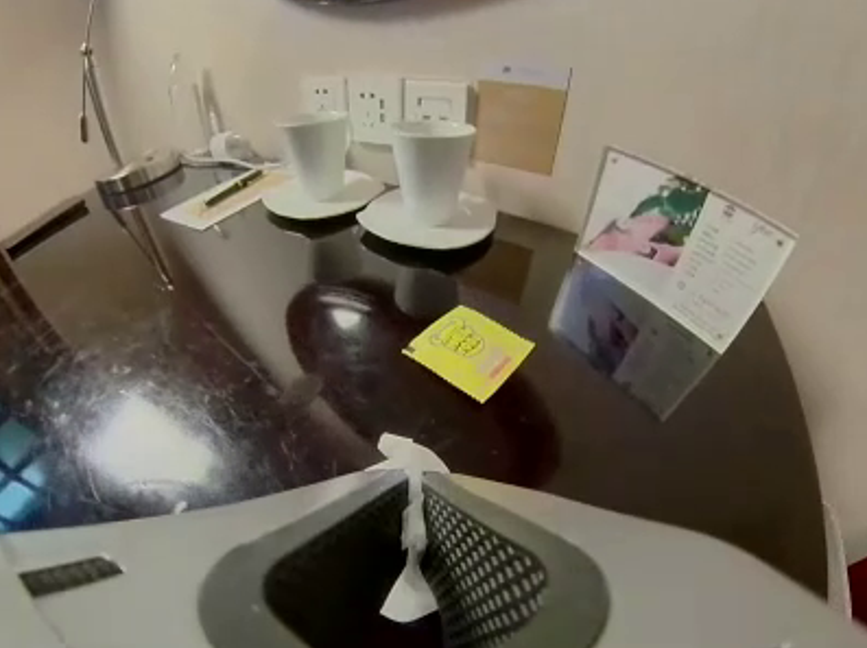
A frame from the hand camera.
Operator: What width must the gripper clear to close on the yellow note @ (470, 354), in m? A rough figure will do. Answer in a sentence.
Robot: I'd put it at 0.06 meters.
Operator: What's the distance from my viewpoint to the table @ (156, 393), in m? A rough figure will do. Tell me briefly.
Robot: 0.18 meters from the camera.
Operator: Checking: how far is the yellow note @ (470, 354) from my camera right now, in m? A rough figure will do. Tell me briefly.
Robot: 0.21 meters.
